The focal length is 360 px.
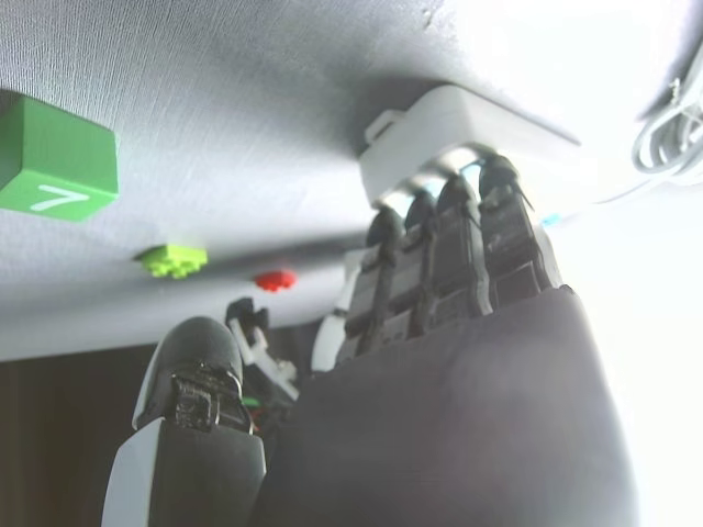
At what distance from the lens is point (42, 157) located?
4.10 inches

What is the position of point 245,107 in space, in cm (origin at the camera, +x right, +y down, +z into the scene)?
(-4.9, -6.4, 13.7)

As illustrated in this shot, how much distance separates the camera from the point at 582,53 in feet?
0.508

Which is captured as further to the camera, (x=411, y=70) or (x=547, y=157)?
(x=547, y=157)

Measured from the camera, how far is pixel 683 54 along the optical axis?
0.171 meters

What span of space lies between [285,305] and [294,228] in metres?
0.300

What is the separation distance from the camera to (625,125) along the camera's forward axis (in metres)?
0.232

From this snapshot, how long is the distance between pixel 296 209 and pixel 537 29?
15.9 centimetres

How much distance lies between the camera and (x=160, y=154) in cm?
15.1

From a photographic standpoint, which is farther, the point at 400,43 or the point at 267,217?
the point at 267,217

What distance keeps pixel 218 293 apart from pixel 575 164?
13.61 inches

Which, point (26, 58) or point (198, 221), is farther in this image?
point (198, 221)

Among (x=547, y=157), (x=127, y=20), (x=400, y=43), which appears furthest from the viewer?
(x=547, y=157)

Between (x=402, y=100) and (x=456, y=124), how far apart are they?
28mm

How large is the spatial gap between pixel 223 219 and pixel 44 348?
0.400 meters

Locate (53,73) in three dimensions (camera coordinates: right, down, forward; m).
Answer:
(-0.095, -0.060, 0.103)

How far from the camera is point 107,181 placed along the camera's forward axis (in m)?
0.120

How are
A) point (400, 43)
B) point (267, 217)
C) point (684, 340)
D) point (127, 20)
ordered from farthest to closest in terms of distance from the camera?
point (684, 340), point (267, 217), point (400, 43), point (127, 20)

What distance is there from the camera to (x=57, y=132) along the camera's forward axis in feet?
0.364

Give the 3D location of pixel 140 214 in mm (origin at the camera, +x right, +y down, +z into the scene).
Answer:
(-126, -32, 193)

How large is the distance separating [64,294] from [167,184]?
0.192m

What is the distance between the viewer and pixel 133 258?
0.247m

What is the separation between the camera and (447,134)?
0.482ft
